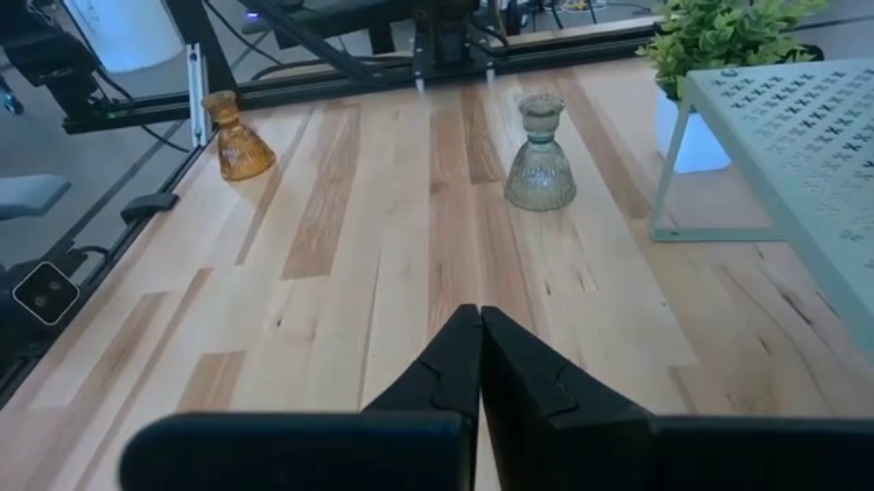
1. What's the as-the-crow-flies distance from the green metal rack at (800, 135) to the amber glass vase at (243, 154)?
52.5 cm
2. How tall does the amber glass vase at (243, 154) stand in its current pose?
8.7 cm
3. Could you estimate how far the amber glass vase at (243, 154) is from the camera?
53.5 cm
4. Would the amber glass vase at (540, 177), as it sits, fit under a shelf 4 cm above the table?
no
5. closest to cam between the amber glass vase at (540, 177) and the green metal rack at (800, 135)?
the green metal rack
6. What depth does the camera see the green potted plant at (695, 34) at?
36.1 cm
